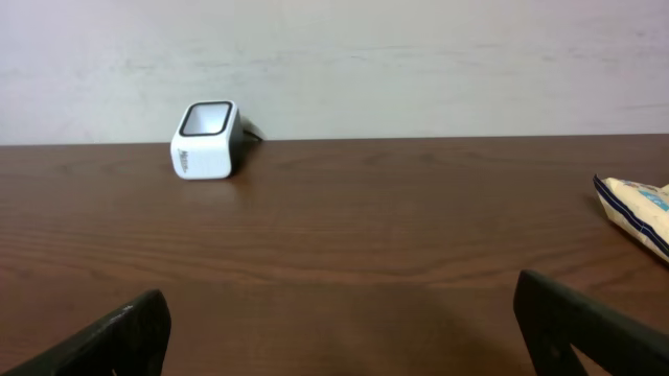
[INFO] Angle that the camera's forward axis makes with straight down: 58 degrees
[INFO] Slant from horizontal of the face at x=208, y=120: 18 degrees
